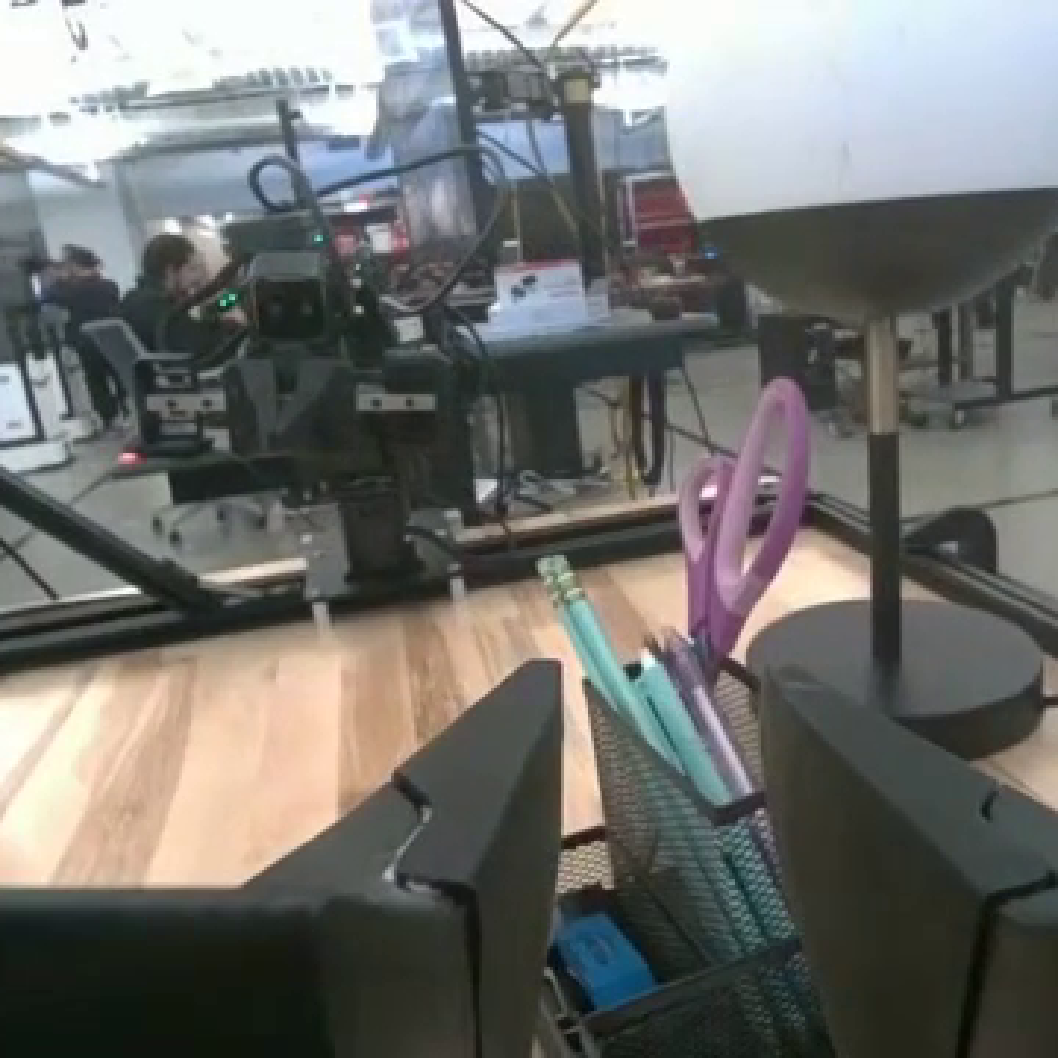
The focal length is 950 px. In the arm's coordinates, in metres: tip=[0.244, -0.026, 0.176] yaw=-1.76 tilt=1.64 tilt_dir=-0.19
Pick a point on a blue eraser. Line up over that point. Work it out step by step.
Blue eraser: at (601, 956)
Going straight down, the gripper lands: below the image
Gap right in the image: about -0.015 m
Gap up in the image: about 0.169 m
Image right, in the arm's axes = (cos(yaw), sin(yaw)) = (cos(-1.76), sin(-1.76)) = (-0.188, -0.982)
Image up, in the arm's axes = (-sin(yaw), cos(yaw)) = (0.982, -0.188)
Move = gap right * image right + gap up * image up = -0.015 * (-0.188, -0.982) + 0.169 * (0.982, -0.188) = (0.169, -0.017) m
Target = tip + move = (0.244, -0.026) + (0.169, -0.017) = (0.413, -0.043) m
Distance to move = sqrt(0.169^2 + (-0.017)^2) = 0.170 m
Lined up before moving (within 0.02 m)? 0.170 >= 0.02, so no
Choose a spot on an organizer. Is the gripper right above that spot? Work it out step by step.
Organizer: at (677, 868)
Going straight down, the gripper lands: below the image
Gap right in the image: about 0.011 m
Gap up in the image: about 0.160 m
Image right, in the arm's axes = (cos(yaw), sin(yaw)) = (cos(-1.76), sin(-1.76)) = (-0.188, -0.982)
Image up, in the arm's axes = (-sin(yaw), cos(yaw)) = (0.982, -0.188)
Move = gap right * image right + gap up * image up = 0.011 * (-0.188, -0.982) + 0.160 * (0.982, -0.188) = (0.155, -0.041) m
Target = tip + move = (0.244, -0.026) + (0.155, -0.041) = (0.399, -0.067) m
Distance to move = sqrt(0.155^2 + (-0.041)^2) = 0.160 m
Lined up (within 0.02 m)? 0.160 >= 0.02, so no
